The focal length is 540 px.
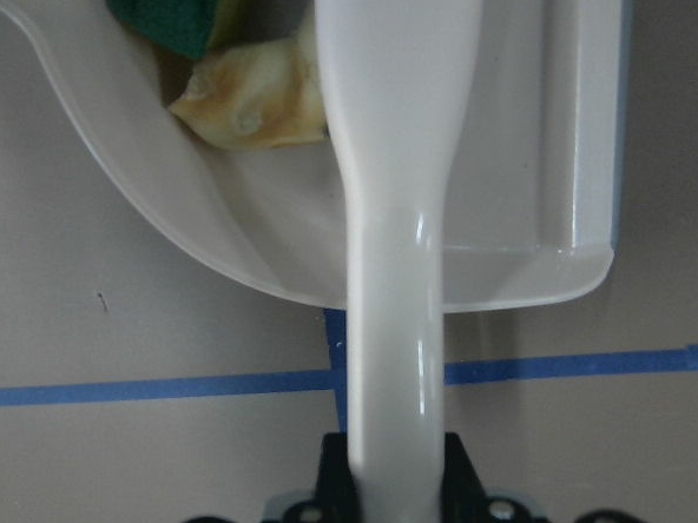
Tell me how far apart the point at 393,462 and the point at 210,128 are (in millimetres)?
118

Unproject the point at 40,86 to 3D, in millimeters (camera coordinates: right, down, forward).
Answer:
(-120, -68, 212)

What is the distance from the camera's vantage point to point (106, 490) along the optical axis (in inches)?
10.66

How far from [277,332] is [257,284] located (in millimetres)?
40

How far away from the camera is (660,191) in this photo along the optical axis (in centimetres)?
19.5

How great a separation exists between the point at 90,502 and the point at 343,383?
0.151m

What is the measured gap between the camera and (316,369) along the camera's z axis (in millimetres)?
235

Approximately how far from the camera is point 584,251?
0.198m

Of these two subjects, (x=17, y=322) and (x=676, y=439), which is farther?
(x=17, y=322)

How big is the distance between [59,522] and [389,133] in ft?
0.913

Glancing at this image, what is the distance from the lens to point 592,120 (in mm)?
188

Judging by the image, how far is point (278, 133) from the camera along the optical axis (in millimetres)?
181

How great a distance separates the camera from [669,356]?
0.698 ft

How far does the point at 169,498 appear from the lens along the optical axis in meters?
0.268

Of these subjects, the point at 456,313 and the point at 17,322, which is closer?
the point at 456,313

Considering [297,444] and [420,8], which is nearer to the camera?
[420,8]

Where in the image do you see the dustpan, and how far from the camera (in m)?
(535, 164), 0.191 m

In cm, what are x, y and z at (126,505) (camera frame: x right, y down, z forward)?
(-11.1, 12.3, 27.3)
